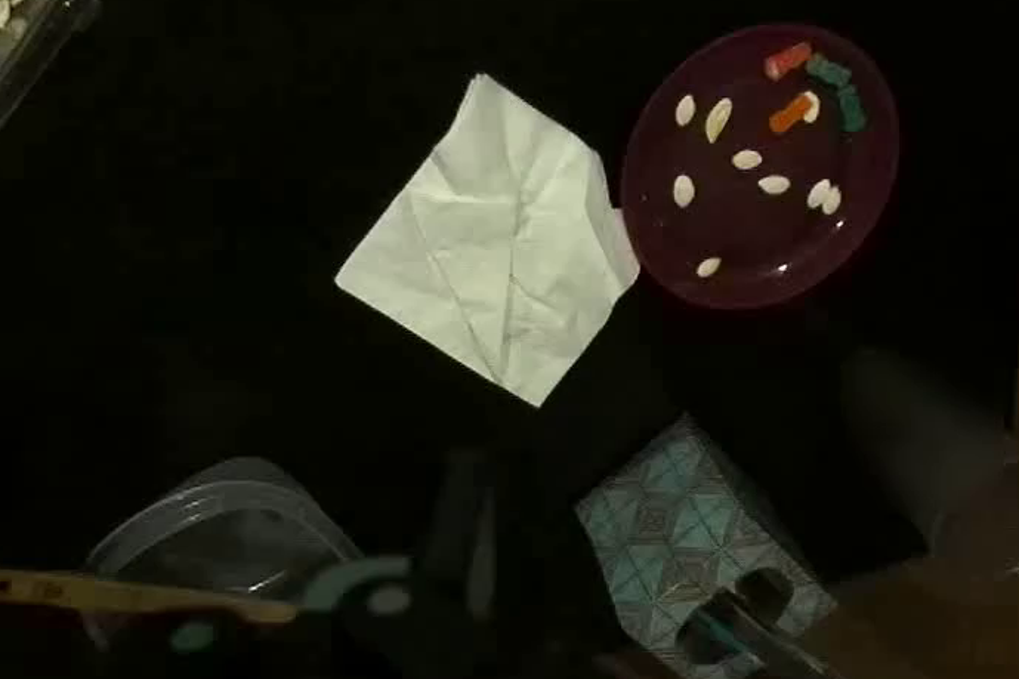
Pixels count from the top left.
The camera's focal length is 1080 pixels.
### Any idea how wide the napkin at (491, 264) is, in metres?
0.160 metres

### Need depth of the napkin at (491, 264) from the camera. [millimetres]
688 millimetres

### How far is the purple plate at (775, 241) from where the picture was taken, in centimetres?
72.3 centimetres

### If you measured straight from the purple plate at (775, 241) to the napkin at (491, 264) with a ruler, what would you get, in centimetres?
19.1 centimetres

